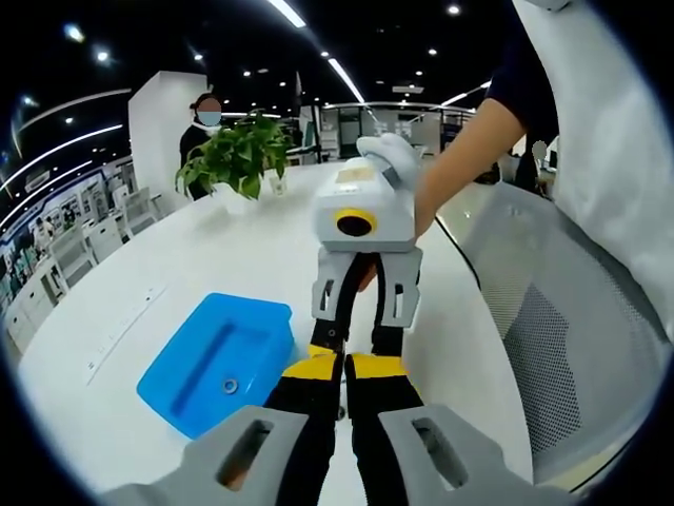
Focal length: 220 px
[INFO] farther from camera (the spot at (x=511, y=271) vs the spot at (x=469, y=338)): The spot at (x=511, y=271)
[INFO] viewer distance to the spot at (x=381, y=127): 492.0 centimeters
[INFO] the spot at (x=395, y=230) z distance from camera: 14.7 centimeters
